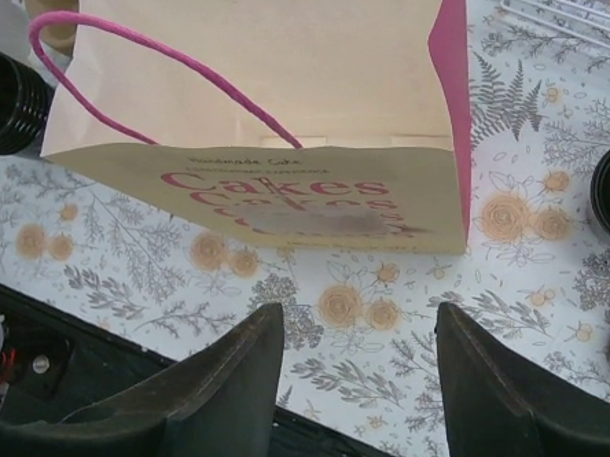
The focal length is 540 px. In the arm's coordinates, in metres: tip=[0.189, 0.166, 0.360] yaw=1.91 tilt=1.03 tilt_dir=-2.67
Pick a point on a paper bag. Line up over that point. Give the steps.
Paper bag: pixel (370, 4)
Where the gripper would land: (447, 324)
Error right in the image ≈ -0.015 m
Error up in the image ≈ 0.150 m
Image right, in the arm's axes = (cos(yaw), sin(yaw)) = (cos(1.91), sin(1.91)) = (-0.333, 0.943)
Image up, in the arm's axes = (-sin(yaw), cos(yaw)) = (-0.943, -0.333)
Move = error right · image right + error up · image up = -0.015 · (-0.333, 0.943) + 0.150 · (-0.943, -0.333) = (-0.136, -0.064) m
Goal = tip + move = (0.189, 0.166) + (-0.136, -0.064) = (0.053, 0.102) m
Distance to move = √((-0.136)² + (-0.064)²) = 0.150 m
Lined up already (within 0.02 m)? 0.150 ≥ 0.02, so no
